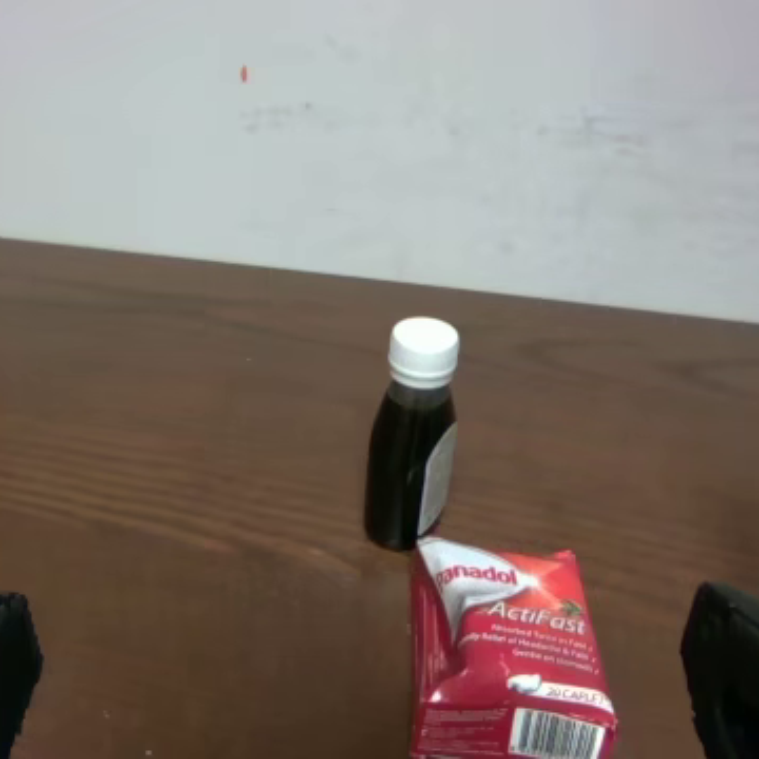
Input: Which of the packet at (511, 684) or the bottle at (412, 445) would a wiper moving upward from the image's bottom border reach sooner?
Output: The packet.
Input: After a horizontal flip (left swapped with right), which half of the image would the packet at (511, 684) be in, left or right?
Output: Left.
